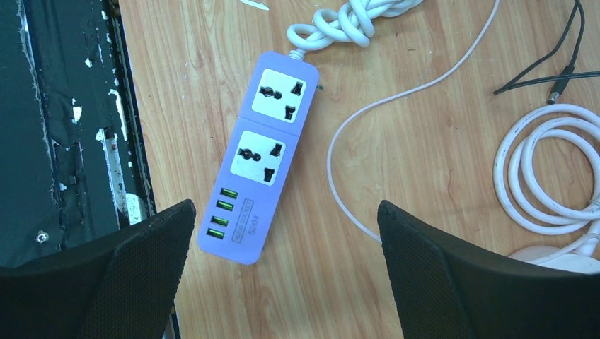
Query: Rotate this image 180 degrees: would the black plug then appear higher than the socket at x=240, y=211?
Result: no
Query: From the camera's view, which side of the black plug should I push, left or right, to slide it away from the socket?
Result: left
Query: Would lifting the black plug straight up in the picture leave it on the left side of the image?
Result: no
